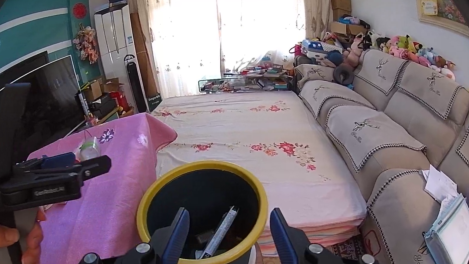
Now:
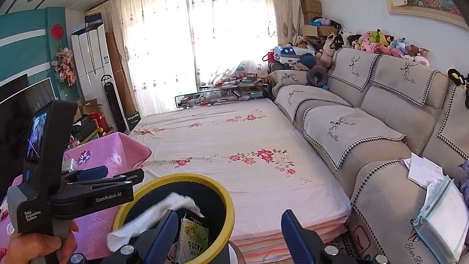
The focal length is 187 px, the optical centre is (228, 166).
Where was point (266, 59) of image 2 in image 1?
[292, 52]
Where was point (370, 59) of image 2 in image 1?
[397, 64]
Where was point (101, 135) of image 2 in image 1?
[120, 114]
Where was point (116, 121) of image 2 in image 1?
[137, 101]
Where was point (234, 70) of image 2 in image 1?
[260, 59]
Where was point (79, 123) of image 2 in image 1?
[99, 101]
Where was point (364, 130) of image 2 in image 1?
[387, 135]
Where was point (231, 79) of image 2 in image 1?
[256, 68]
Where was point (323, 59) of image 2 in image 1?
[350, 57]
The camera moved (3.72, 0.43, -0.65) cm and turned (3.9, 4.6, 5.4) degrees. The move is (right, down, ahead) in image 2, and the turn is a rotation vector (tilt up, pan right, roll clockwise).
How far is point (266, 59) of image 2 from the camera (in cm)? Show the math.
Same point in image 1: (292, 52)
Lens distortion: too large to triangulate
Depth by eye: about 233.2 cm
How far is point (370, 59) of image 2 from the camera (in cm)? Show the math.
Same point in image 1: (397, 64)
Lens distortion: too large to triangulate
Depth by eye: about 107.1 cm
